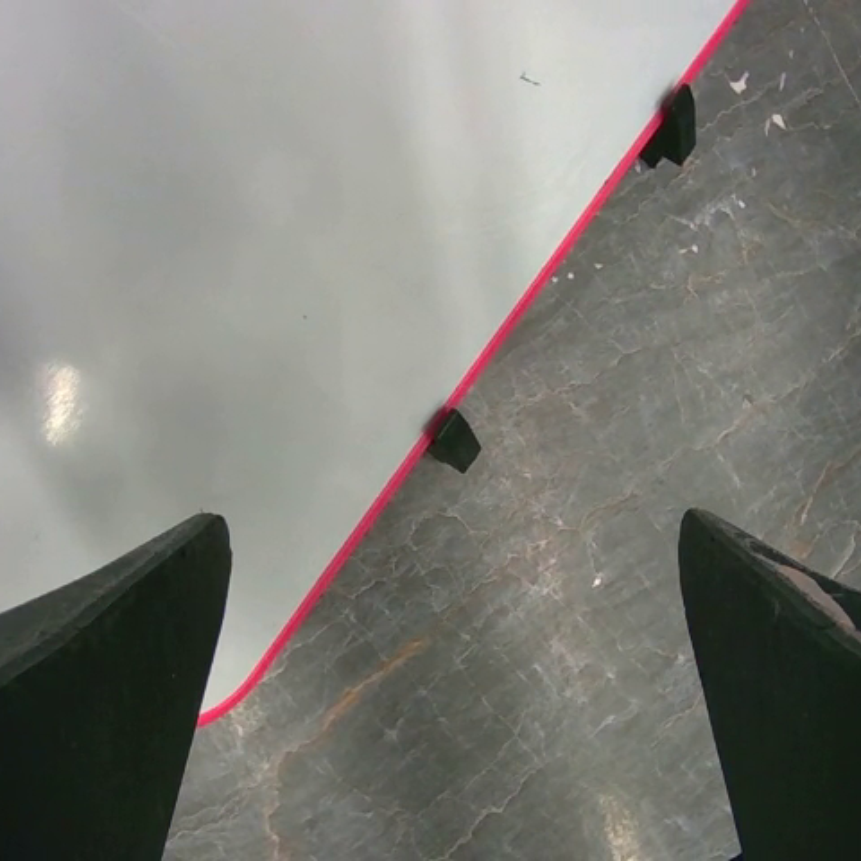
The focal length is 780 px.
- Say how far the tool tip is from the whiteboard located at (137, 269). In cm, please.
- 10 centimeters
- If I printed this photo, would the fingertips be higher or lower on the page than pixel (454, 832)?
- higher
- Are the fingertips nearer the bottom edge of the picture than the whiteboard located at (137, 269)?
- yes
